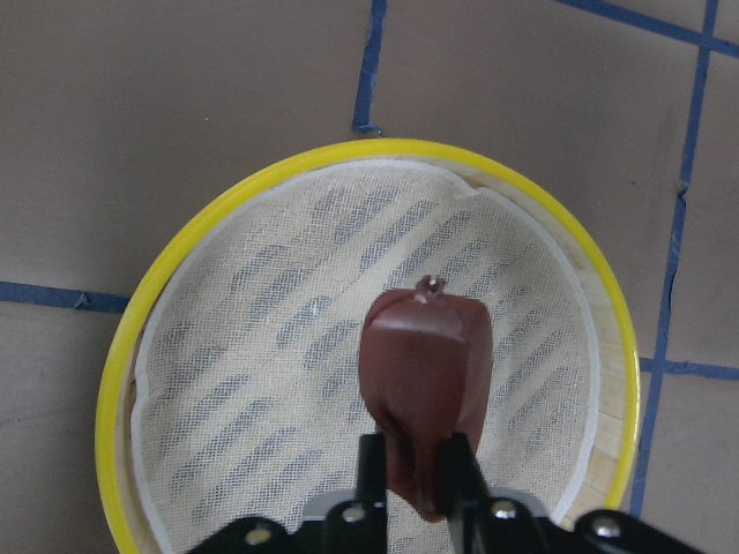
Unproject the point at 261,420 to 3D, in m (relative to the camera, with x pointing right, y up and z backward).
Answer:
(-0.050, -0.064, -0.243)

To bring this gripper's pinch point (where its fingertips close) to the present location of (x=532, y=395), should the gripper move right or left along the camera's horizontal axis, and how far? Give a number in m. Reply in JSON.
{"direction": "right", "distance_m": 0.067}

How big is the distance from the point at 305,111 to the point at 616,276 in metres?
0.238

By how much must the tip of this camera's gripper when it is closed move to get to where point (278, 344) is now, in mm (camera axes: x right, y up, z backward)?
(-55, 28, -83)

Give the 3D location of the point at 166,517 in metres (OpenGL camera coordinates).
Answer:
(-0.089, -0.103, -0.231)

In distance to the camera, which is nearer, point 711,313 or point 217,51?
point 217,51

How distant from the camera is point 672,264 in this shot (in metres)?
0.385

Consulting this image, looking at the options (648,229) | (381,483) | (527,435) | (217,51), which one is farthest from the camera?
(648,229)

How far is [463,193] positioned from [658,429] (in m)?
0.265

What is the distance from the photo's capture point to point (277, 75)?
310 millimetres

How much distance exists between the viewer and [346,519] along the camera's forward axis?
0.366 feet

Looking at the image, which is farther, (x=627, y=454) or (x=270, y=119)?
(x=270, y=119)

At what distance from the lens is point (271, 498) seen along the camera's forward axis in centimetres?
24.2

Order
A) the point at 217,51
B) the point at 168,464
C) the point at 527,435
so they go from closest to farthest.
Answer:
the point at 168,464, the point at 527,435, the point at 217,51

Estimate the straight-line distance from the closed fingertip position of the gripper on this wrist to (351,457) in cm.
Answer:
9.5

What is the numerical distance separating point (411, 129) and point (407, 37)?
0.056 m

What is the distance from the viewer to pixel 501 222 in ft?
0.821

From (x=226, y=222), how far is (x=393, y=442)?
120 mm

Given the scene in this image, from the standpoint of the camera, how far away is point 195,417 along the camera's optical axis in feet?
0.775

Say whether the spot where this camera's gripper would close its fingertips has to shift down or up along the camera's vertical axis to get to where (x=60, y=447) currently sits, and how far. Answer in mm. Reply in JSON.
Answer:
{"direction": "down", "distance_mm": 34}

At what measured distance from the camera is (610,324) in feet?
0.836

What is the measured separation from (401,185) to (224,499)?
0.526 ft

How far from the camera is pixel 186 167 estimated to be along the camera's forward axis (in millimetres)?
299

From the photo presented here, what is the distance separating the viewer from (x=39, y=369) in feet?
0.935

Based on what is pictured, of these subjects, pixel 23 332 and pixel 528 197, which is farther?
pixel 23 332

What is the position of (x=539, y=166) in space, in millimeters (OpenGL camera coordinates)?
(111, 75, -355)

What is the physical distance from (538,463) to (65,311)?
0.260 metres
